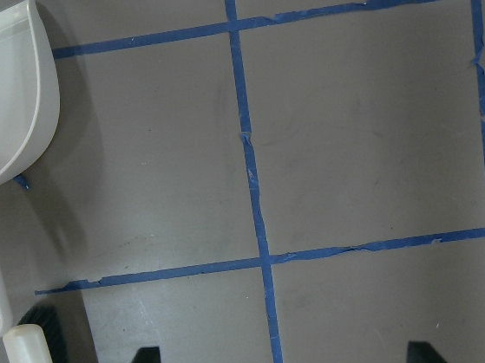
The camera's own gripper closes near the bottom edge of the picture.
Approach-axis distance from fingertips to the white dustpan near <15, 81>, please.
About 0.26 meters.
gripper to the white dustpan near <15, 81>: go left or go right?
Left.
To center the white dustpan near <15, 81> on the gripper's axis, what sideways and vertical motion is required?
Left by 0.25 meters, up by 0.16 meters.
